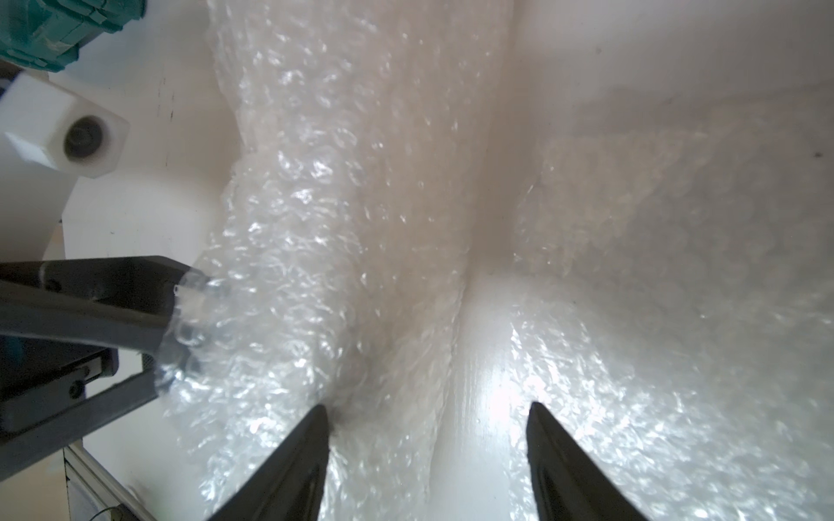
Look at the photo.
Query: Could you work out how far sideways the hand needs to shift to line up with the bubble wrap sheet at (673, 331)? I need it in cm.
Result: 9.7 cm to the right
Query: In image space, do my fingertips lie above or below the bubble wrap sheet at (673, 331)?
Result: below
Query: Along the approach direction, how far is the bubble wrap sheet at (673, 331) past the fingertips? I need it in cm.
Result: approx. 2.7 cm
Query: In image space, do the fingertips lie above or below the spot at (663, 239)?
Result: below
